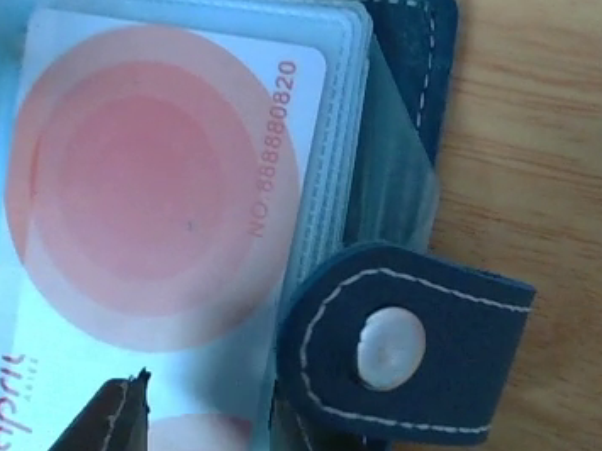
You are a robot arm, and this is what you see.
I want to know how far the point at 567,282 is from the camera. I need it in cm.
=> 10.3
What distance separates the point at 285,160 from the camera, in cm?
=> 10.0
Find the depth of the point at 114,319. I need it in cm.
=> 11.1
